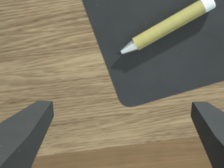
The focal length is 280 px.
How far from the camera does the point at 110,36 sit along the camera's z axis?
0.357 m

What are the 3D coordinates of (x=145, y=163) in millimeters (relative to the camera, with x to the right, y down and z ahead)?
(147, 343, 1194)

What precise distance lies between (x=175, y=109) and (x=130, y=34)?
12.9 centimetres

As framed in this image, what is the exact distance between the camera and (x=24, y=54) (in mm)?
371

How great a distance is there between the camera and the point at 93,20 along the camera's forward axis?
35.0 centimetres

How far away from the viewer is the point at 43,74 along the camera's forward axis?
38.2 cm

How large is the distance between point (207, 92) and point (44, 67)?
0.745 feet

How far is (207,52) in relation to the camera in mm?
362

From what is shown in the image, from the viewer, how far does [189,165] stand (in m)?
1.194

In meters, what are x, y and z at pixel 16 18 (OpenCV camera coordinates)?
(-0.117, -0.081, 0.352)

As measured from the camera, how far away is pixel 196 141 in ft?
3.750

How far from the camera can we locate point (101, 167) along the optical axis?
1210 mm

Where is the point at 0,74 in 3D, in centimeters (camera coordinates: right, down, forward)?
(-15.0, -1.2, 38.4)

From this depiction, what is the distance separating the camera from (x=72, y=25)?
354 mm
